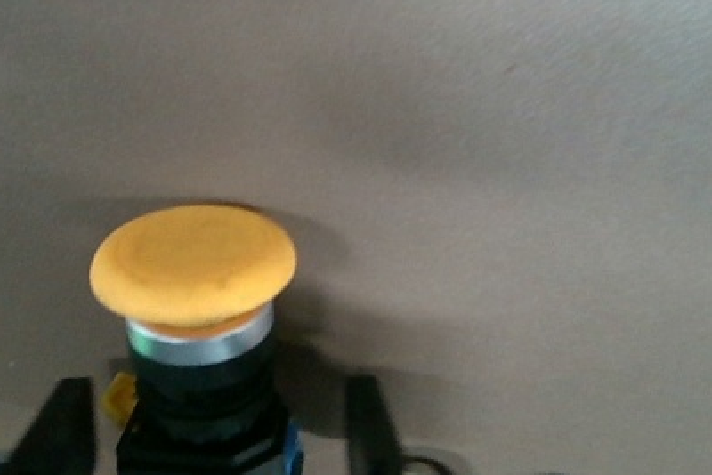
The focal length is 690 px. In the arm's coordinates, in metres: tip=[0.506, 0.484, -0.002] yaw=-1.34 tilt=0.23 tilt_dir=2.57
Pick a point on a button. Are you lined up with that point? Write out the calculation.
Button: at (198, 410)
Spot straight below the gripper: (218, 406)
Error right in the image ≈ 0.004 m
Error up in the image ≈ 0.022 m
Image right, in the arm's axes = (cos(yaw), sin(yaw)) = (cos(-1.34), sin(-1.34)) = (0.229, -0.973)
Image up, in the arm's axes = (-sin(yaw), cos(yaw)) = (0.973, 0.229)
Move = error right × image right + error up × image up = 0.004 × (0.229, -0.973) + 0.022 × (0.973, 0.229) = (0.022, 0.001) m
Target = tip + move = (0.506, 0.484) + (0.022, 0.001) = (0.528, 0.485) m
Distance to move = √(0.022² + 0.001²) = 0.022 m
Lined up (within 0.02 m)? 0.022 ≥ 0.02, so no
